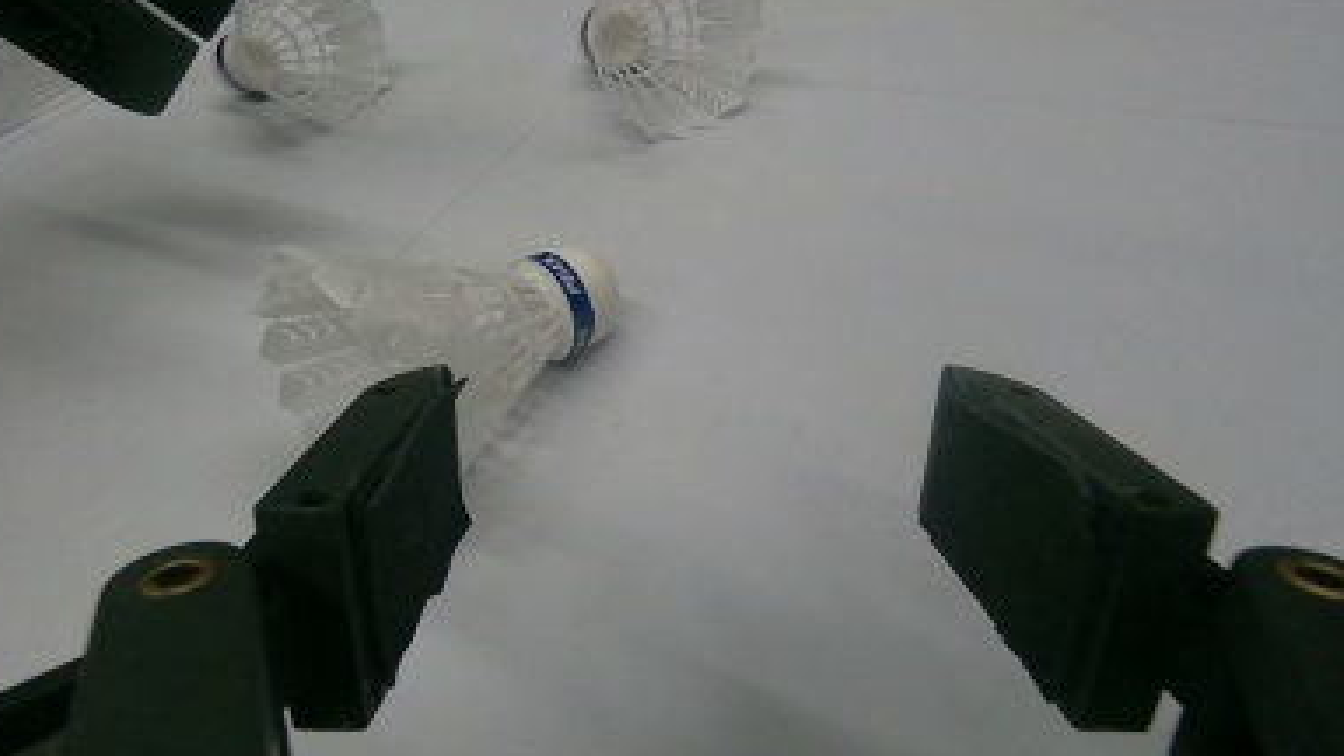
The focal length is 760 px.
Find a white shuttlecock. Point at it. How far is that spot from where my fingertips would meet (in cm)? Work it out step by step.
Where the fingertips would meet: pixel (692, 443), depth ~ 11.2 cm
White shuttlecock: pixel (673, 29), depth ~ 27.8 cm
Ahead = object depth - fingertip depth = 27.8 - 11.2 = 16.6 cm
Right of the fingertips ~ 0.6 cm
Down from the fingertips ~ -14.2 cm
Total distance = sqrt(ahead**2 + right**2 + down**2) = sqrt(16.6**2 + 0.6**2 + (-14.2)**2) = 21.9 cm
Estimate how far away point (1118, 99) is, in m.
0.247
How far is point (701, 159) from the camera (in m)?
0.251
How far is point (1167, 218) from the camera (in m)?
0.203
